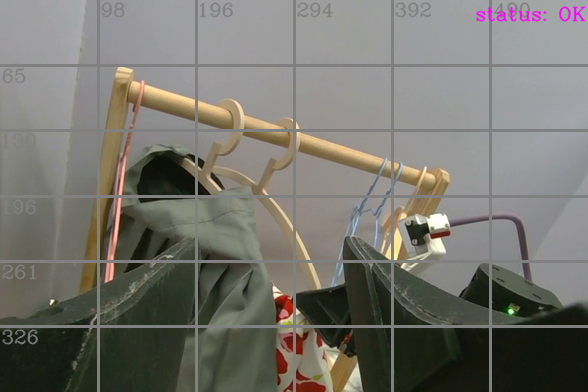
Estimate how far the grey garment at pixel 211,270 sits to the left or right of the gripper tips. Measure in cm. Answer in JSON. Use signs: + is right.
{"right_cm": -9.1}

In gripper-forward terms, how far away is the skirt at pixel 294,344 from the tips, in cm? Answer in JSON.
{"value_cm": 5.7}

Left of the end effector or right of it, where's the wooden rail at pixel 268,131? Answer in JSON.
{"value": "left"}

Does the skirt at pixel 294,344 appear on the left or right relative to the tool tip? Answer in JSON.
{"value": "right"}

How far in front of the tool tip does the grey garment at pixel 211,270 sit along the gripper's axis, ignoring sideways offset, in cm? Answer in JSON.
{"value_cm": 13.8}

